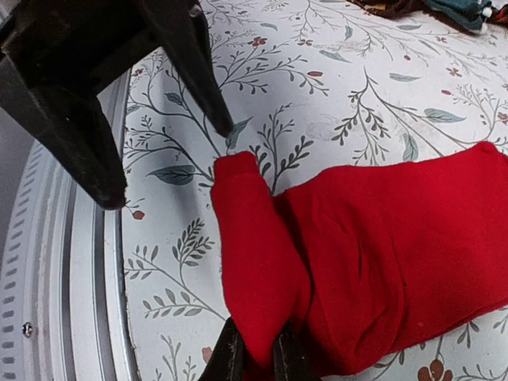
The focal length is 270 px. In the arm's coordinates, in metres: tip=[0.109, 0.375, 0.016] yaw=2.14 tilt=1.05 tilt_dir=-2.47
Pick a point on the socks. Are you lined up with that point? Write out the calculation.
Socks: pixel (397, 239)
Going straight down, the gripper lands at: (259, 327)
Gap right in the picture ≈ 0.061 m
Gap up in the picture ≈ 0.030 m
Picture right, in the arm's axes = (cos(yaw), sin(yaw)) = (cos(2.14), sin(2.14)) = (-0.539, 0.842)
Picture up, in the arm's axes = (-sin(yaw), cos(yaw)) = (-0.842, -0.539)
Move = gap right × picture right + gap up × picture up = 0.061 × (-0.539, 0.842) + 0.030 × (-0.842, -0.539) = (-0.058, 0.035) m
New position = tip + move = (0.109, 0.375) + (-0.058, 0.035) = (0.051, 0.410) m
Distance to move = √((-0.058)² + 0.035²) = 0.068 m
Lined up (within 0.02 m)? 0.068 ≥ 0.02, so no
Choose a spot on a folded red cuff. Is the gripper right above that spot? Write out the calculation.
Folded red cuff: pixel (258, 254)
Going straight down, the gripper lands at: (259, 327)
Gap right in the picture ≈ 0.005 m
Gap up in the picture ≈ 0.021 m
Picture right, in the arm's axes = (cos(yaw), sin(yaw)) = (cos(2.14), sin(2.14)) = (-0.539, 0.842)
Picture up, in the arm's axes = (-sin(yaw), cos(yaw)) = (-0.842, -0.539)
Move = gap right × picture right + gap up × picture up = 0.005 × (-0.539, 0.842) + 0.021 × (-0.842, -0.539) = (-0.020, -0.007) m
New position = tip + move = (0.109, 0.375) + (-0.020, -0.007) = (0.089, 0.368) m
Distance to move = √((-0.020)² + (-0.007)²) = 0.021 m
Lined up (within 0.02 m)? 0.021 ≥ 0.02, so no
